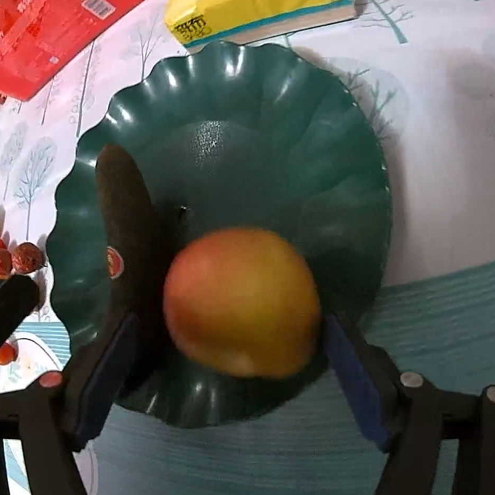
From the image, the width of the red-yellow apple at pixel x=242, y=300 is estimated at 5.8 cm.
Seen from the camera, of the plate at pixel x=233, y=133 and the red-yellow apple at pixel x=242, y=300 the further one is the plate.
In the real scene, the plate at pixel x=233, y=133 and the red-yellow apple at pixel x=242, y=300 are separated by 12.4 cm, point to point.
